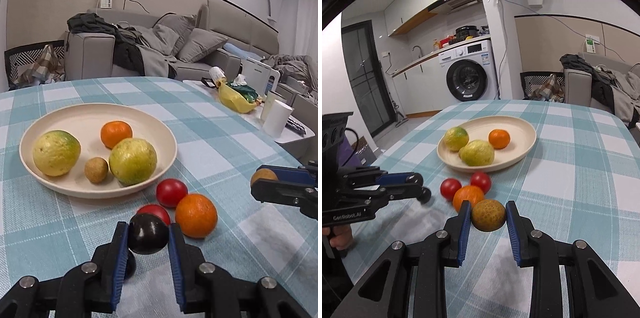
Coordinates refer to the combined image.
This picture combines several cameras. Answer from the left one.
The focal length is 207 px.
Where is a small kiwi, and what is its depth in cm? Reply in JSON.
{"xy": [96, 170], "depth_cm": 20.5}
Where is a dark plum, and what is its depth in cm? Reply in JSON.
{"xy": [148, 238], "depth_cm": 11.5}
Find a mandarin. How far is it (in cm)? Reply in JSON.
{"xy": [116, 134], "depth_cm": 24.9}
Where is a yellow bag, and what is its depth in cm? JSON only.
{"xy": [234, 99], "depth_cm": 70.5}
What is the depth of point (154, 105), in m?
0.410
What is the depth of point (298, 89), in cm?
105.3
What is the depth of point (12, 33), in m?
1.097
